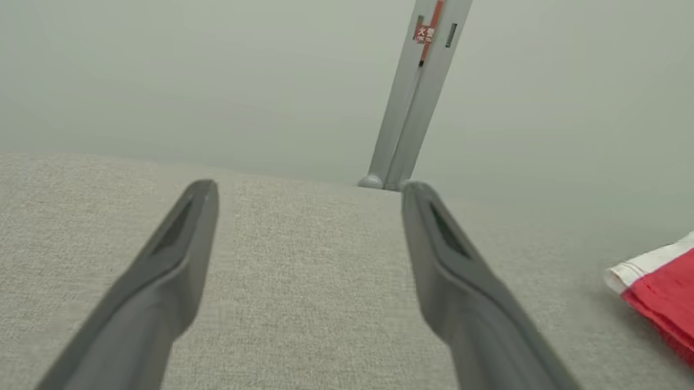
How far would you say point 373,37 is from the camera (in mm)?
667

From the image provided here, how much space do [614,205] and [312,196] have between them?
68.1cm

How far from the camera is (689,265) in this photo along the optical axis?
1.139ft

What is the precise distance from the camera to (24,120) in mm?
652

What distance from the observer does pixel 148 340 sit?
69mm

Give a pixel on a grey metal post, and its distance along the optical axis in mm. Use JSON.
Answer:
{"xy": [414, 103], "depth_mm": 730}

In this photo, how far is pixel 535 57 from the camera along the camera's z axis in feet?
2.350

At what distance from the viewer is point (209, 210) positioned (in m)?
0.097

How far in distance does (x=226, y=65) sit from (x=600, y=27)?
1.809ft

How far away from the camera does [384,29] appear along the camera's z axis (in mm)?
664

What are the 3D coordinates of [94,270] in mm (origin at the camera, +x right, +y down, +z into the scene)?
(-153, 47, 268)

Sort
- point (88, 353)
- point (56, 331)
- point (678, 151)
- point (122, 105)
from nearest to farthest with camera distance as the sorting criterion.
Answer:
1. point (88, 353)
2. point (56, 331)
3. point (122, 105)
4. point (678, 151)

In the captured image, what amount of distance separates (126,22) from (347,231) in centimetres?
47.2

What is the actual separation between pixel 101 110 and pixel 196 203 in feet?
2.214

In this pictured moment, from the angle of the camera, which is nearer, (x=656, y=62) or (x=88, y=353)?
(x=88, y=353)

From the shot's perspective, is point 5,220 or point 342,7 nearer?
point 5,220

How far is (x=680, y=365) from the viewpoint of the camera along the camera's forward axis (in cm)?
32.4

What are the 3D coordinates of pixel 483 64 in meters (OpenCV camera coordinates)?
(0.204, -0.198, 0.710)
